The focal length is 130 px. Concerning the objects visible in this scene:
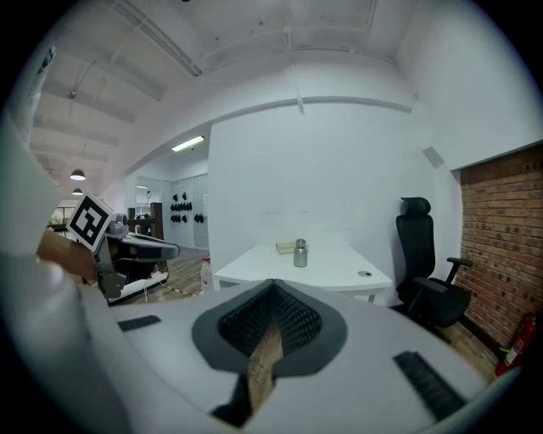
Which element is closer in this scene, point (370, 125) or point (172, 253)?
point (172, 253)

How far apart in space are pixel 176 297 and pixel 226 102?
8.480 feet

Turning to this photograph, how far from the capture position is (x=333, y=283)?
1.537 feet

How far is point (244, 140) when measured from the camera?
3.919ft

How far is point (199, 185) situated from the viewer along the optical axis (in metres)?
3.675

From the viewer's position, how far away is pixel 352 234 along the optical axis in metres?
0.975

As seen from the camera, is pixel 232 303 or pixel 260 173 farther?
pixel 260 173

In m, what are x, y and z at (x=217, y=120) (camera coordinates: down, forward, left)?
(-1.164, 1.270, 0.673)

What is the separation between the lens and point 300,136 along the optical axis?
1.068 meters

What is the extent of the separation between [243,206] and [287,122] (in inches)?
36.95

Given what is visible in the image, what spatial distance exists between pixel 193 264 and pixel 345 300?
3.357 meters

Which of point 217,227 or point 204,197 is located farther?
point 204,197

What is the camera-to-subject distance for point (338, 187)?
1002 millimetres

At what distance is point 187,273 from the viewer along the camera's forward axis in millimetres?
2123

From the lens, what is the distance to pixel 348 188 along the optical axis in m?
0.982

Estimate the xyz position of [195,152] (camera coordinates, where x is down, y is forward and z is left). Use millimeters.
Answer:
(-2090, 3523, 2509)

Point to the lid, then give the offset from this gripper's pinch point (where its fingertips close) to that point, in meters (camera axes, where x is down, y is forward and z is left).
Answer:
(365,274), offset (0.218, 0.392, -0.439)

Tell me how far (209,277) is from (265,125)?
73.23 inches
